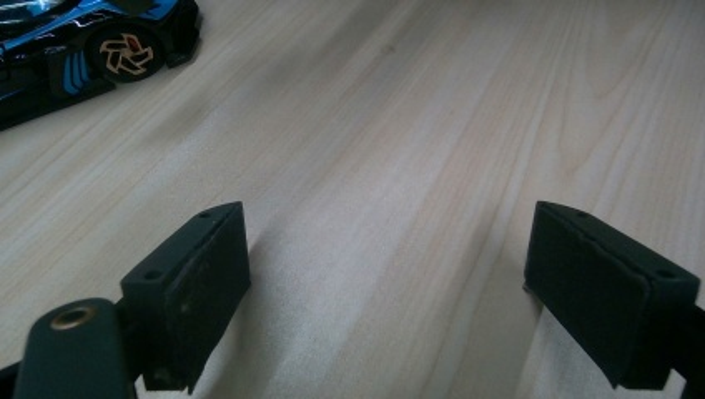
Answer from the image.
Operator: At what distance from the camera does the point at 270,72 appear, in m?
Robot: ~0.139 m
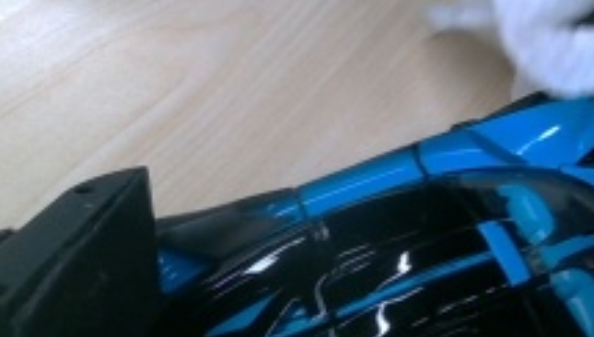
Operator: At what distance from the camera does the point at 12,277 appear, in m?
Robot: ~0.066 m
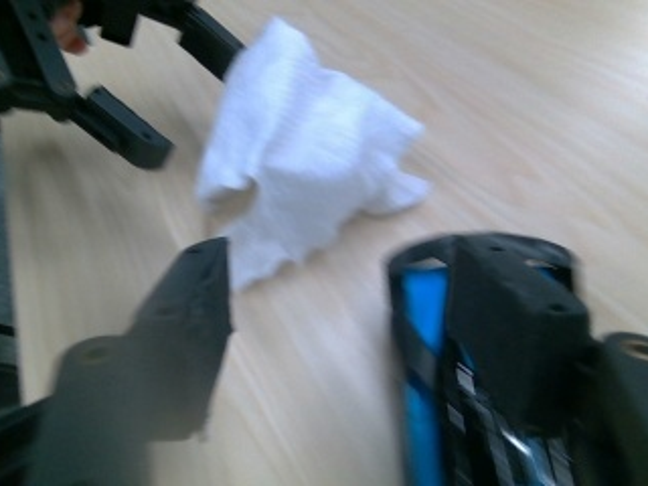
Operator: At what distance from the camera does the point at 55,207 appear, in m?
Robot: ~0.246 m
